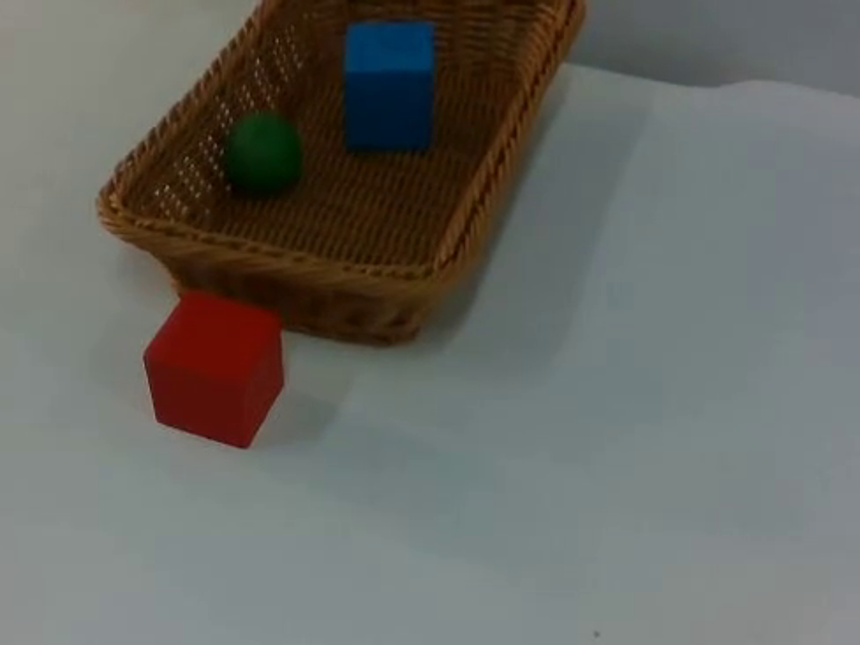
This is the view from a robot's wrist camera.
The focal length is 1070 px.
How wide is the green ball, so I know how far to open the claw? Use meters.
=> 0.042 metres
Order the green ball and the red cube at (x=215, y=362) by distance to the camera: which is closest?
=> the red cube
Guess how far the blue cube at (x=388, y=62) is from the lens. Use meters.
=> 0.597 metres
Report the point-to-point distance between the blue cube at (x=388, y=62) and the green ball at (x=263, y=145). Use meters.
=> 0.084 metres
